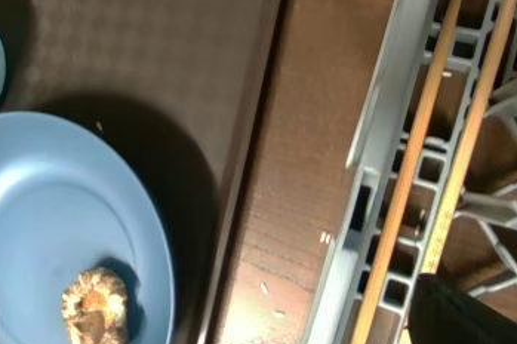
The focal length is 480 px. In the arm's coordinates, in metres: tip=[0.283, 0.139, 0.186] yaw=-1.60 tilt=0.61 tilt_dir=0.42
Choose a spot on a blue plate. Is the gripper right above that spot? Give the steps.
Blue plate: pixel (24, 208)
Where the gripper would land: (305, 239)
Offset right in the picture: about -0.188 m
Offset up in the picture: about 0.015 m
Picture right, in the arm's axes = (cos(yaw), sin(yaw)) = (cos(-1.60), sin(-1.60)) = (-0.029, -1.000)
Picture up, in the arm's axes = (-sin(yaw), cos(yaw)) = (1.000, -0.029)
Move = offset right * picture right + offset up * picture up = -0.188 * (-0.029, -1.000) + 0.015 * (1.000, -0.029) = (0.020, 0.188) m
Goal = tip + move = (0.283, 0.139) + (0.020, 0.188) = (0.303, 0.327) m
Distance to move = sqrt(0.020^2 + 0.188^2) = 0.189 m
Lined up (within 0.02 m)? 0.189 >= 0.02, so no
